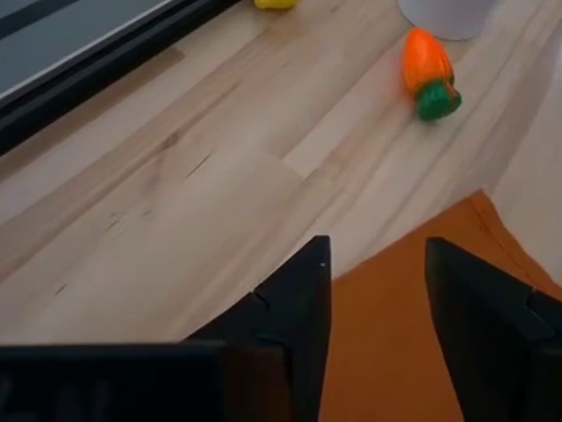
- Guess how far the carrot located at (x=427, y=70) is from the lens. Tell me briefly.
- The estimated depth of the carrot located at (x=427, y=70) from the camera is 35 cm.
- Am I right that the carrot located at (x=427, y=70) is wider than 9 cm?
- nope
